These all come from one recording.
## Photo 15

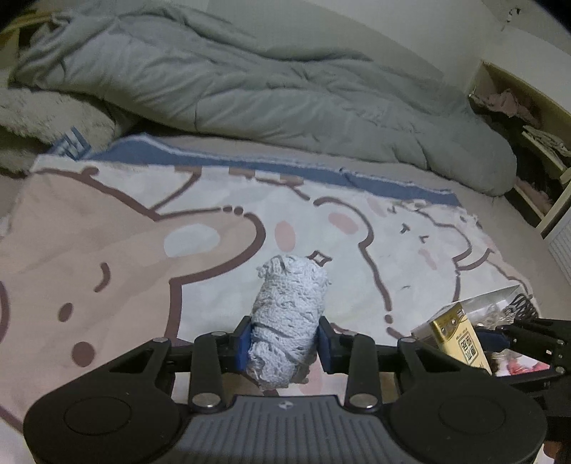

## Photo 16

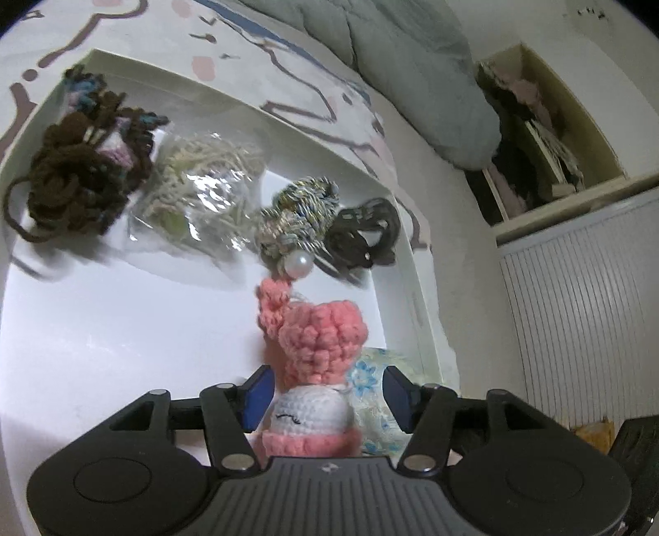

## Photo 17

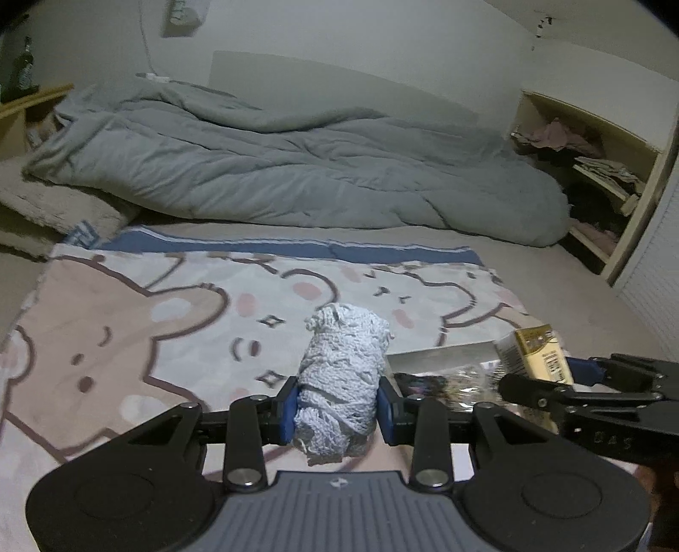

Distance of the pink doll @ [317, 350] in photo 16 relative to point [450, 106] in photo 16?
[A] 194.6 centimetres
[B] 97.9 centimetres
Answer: [B] 97.9 centimetres
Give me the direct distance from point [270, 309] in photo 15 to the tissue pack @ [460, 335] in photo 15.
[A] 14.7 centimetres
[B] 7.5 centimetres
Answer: [A] 14.7 centimetres
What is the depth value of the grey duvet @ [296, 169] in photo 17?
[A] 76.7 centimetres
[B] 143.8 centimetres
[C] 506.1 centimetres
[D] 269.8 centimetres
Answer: [A] 76.7 centimetres
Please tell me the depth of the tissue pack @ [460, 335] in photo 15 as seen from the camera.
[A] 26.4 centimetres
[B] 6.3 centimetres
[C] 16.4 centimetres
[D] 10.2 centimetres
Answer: [C] 16.4 centimetres
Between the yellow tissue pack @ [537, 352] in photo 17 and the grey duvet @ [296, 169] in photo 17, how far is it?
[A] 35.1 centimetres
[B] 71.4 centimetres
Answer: [B] 71.4 centimetres
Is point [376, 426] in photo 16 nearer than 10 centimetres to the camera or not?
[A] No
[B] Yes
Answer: [A] No
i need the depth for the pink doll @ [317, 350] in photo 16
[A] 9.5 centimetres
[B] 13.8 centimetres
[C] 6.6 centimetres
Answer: [B] 13.8 centimetres
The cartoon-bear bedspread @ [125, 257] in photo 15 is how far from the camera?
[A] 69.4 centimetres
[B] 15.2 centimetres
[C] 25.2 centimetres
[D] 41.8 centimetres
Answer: [C] 25.2 centimetres
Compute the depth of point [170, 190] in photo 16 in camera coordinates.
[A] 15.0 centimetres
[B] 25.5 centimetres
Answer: [A] 15.0 centimetres
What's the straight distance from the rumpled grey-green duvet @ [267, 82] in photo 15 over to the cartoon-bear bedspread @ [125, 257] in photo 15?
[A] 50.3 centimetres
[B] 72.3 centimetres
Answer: [A] 50.3 centimetres
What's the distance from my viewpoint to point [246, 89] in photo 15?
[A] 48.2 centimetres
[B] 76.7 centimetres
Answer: [A] 48.2 centimetres
